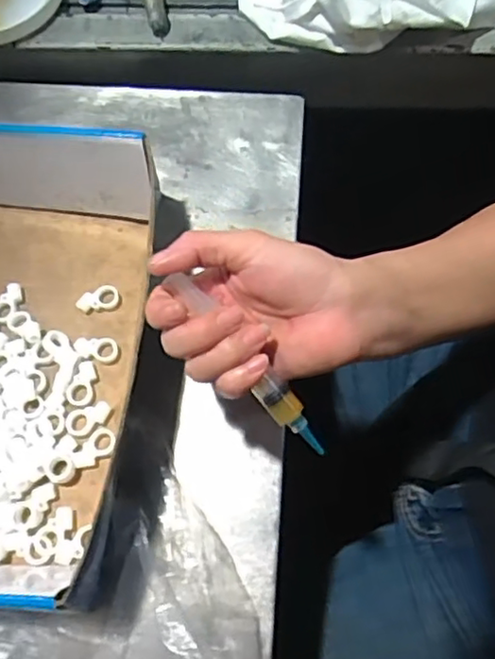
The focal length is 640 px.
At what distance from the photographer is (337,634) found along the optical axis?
541mm

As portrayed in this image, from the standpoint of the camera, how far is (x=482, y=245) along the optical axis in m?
0.393

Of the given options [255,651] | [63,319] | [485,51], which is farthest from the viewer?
[485,51]

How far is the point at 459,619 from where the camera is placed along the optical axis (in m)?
0.503

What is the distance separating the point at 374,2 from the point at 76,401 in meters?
0.376

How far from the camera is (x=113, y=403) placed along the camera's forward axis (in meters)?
0.447

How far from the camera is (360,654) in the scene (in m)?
0.524

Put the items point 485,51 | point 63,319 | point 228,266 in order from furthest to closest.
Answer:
1. point 485,51
2. point 63,319
3. point 228,266

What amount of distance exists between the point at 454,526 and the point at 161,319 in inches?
11.43

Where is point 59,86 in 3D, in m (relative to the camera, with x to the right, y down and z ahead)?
(-0.169, -0.219, 0.554)

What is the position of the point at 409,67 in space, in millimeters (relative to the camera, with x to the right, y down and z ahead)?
(140, -227, 533)

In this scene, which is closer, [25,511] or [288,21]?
[25,511]

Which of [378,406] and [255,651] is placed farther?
[378,406]

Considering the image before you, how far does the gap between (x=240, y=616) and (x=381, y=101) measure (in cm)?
44.5

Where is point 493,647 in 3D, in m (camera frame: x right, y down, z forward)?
(0.175, 0.225, 0.478)

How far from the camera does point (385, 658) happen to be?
0.518m

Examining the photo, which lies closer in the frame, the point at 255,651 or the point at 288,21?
the point at 255,651

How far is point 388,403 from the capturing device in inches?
22.90

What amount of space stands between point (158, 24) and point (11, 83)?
0.479ft

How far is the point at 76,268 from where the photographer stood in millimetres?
485

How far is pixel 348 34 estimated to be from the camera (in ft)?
1.659

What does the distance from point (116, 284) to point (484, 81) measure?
36.5cm

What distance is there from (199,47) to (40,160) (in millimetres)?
176
